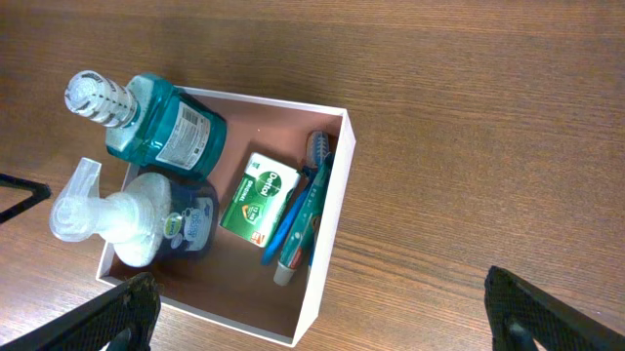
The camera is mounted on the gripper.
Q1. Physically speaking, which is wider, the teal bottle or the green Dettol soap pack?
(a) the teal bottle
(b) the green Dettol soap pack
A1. (a)

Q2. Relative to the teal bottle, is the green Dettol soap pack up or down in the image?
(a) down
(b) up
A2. (a)

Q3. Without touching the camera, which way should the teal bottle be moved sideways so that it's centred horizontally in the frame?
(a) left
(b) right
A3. (b)

